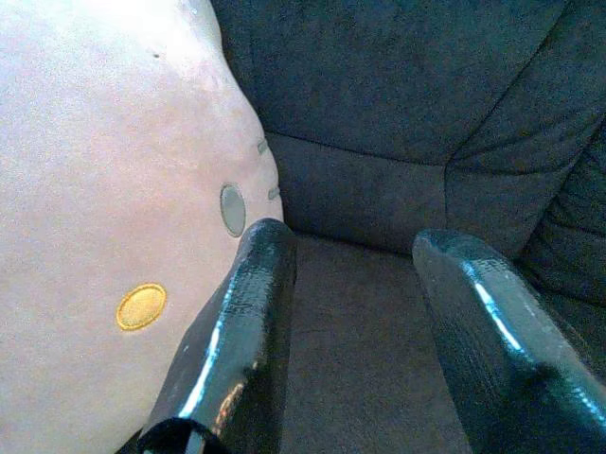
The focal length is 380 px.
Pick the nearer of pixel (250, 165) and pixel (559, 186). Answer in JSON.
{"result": "pixel (250, 165)"}
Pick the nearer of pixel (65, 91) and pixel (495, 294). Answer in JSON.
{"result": "pixel (495, 294)"}
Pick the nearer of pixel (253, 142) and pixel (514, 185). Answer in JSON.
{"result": "pixel (253, 142)"}
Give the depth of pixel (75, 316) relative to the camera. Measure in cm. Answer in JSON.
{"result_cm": 18.1}
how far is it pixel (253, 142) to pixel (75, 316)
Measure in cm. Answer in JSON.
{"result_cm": 18.3}
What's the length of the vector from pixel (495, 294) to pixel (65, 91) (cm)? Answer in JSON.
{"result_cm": 20.7}
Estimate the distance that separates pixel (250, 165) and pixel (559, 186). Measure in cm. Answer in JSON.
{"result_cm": 32.6}
